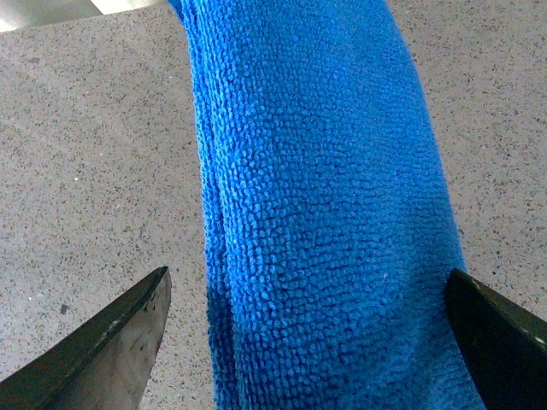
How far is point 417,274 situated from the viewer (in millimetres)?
96

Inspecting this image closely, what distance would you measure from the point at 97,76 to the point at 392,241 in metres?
0.336

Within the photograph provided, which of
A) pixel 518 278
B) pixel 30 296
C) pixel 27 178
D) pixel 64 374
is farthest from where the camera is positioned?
pixel 27 178

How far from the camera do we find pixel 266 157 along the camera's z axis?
8.4cm

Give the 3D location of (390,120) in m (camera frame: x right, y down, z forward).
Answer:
(0.041, -0.032, 0.120)

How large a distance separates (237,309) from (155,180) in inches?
9.08

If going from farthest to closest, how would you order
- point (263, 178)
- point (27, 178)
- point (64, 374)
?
point (27, 178), point (263, 178), point (64, 374)

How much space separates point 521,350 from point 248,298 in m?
0.059

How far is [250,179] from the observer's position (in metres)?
0.083

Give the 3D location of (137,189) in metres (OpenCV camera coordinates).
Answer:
(-0.115, -0.018, 0.287)

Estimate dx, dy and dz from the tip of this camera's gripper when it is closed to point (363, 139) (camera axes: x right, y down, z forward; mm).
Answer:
(18, -43, 1)

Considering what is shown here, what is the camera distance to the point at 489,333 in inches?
3.14

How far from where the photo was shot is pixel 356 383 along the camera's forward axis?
7.3cm

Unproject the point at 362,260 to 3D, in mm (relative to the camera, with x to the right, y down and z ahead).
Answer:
(22, 12, 84)

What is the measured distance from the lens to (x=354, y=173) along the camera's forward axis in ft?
0.306

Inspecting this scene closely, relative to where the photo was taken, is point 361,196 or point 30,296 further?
point 30,296

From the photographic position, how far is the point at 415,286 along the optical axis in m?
0.094

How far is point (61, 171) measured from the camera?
0.307 metres

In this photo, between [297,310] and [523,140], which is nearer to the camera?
[297,310]

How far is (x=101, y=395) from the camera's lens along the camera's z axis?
6.8 cm

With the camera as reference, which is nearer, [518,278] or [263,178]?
[263,178]

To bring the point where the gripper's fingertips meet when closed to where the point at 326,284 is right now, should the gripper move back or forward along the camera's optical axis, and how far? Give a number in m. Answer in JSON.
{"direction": "back", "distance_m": 0.024}

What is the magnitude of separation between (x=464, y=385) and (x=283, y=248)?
0.216ft

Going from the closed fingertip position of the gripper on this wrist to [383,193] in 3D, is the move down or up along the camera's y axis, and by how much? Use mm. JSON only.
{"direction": "up", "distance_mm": 26}

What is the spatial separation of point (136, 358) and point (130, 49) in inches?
12.87

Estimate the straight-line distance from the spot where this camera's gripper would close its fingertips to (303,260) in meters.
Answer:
0.026

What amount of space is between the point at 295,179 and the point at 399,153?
0.169 feet
